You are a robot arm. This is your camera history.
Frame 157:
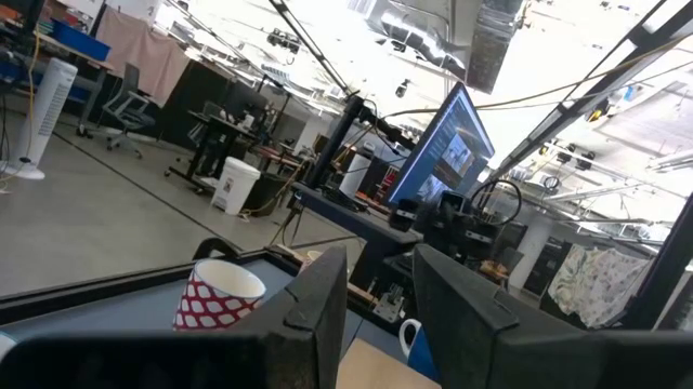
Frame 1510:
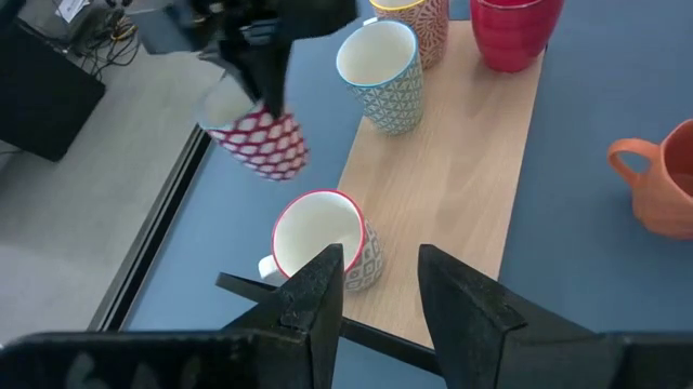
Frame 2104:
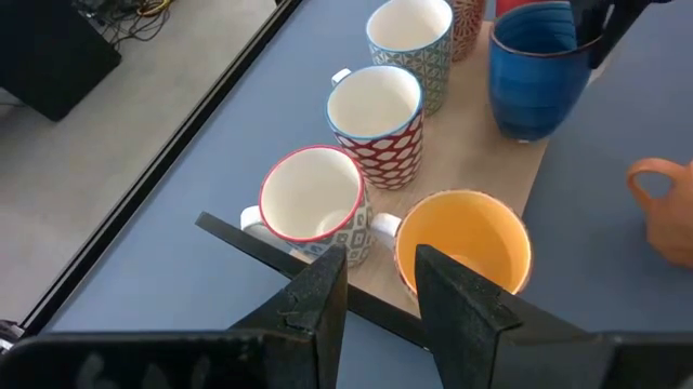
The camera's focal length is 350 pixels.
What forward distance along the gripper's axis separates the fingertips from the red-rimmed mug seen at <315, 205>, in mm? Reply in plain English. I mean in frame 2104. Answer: The along-axis distance from the fingertips to the red-rimmed mug seen at <315, 205> works out to 213mm.
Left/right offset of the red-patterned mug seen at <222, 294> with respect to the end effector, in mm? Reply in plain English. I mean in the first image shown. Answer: The left/right gap between the gripper fingers and the red-patterned mug seen at <222, 294> measures 140mm left.
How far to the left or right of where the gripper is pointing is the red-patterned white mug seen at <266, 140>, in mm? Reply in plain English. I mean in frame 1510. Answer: The off-center distance of the red-patterned white mug seen at <266, 140> from the gripper centerline is 92mm left.
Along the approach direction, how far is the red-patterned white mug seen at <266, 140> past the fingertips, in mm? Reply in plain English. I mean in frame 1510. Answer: Projected onto the approach axis, the distance from the fingertips to the red-patterned white mug seen at <266, 140> comes to 244mm.
